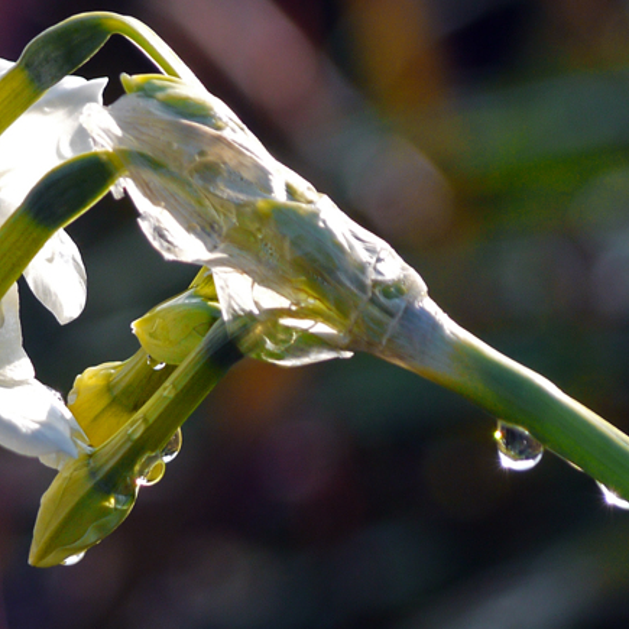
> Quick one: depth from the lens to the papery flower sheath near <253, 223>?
It's roughly 16.7 centimetres from the lens.
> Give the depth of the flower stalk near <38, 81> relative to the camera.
I'd say 17.4 centimetres.
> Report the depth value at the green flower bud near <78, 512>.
17.9 centimetres or so.
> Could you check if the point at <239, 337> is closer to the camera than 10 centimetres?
no
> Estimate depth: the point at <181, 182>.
Its depth is about 16.7 centimetres.
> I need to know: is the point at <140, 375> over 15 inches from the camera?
no
